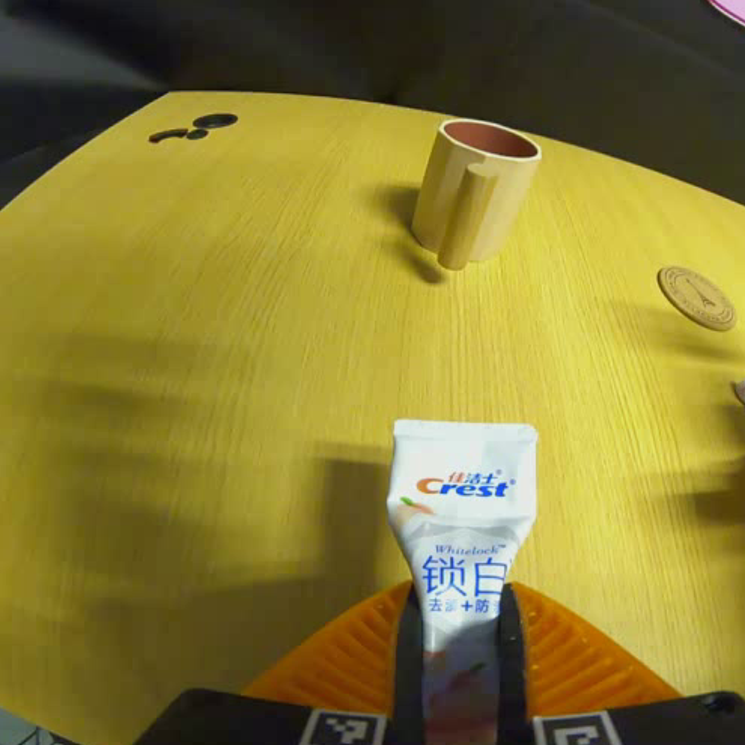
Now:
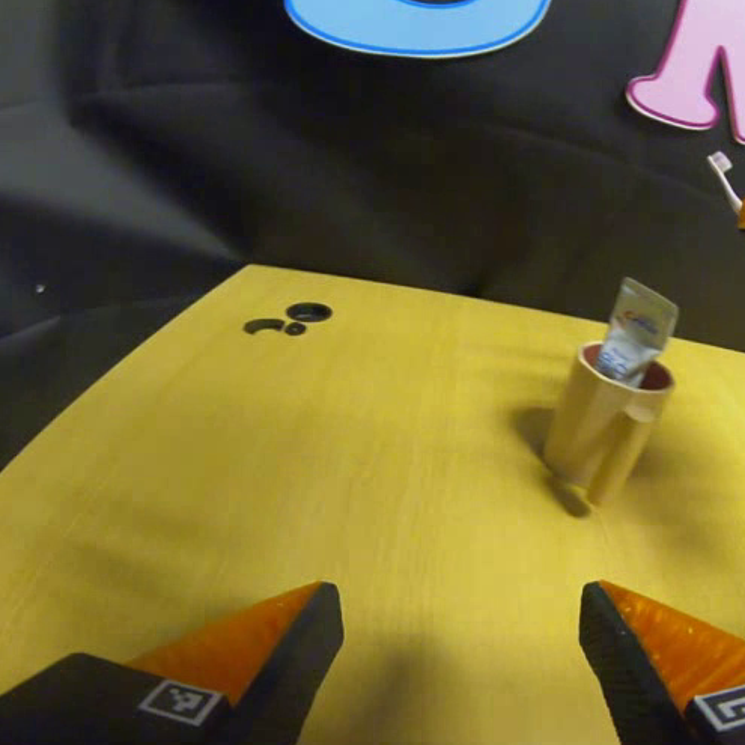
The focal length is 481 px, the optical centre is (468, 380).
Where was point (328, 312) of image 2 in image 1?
[234, 119]
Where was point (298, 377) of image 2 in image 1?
[188, 171]
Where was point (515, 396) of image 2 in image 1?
[396, 178]
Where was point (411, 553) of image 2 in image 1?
[251, 306]
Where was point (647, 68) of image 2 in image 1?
out of view
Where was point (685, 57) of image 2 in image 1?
out of view
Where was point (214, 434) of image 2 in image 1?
[105, 227]
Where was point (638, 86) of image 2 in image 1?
out of view
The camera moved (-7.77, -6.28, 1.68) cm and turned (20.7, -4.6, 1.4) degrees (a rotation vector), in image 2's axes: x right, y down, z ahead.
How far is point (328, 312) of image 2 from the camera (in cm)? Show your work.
In image 1: (234, 119)
Lens distortion: too large to triangulate
Estimated depth ≈ 53.3 cm
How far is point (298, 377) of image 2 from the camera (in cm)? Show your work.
In image 1: (188, 171)
Lens distortion: too large to triangulate
Estimated depth ≈ 40.9 cm
